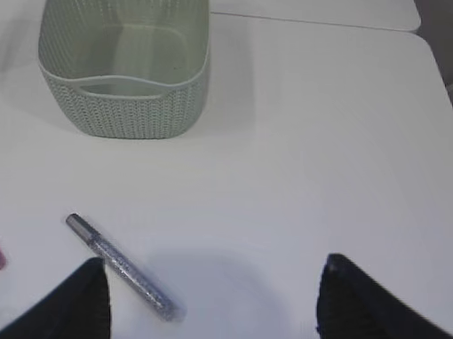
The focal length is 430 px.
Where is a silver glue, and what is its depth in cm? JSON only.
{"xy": [121, 266], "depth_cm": 36.4}
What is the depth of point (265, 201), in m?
0.425
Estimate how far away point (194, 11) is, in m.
0.513
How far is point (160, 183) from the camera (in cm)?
42.7
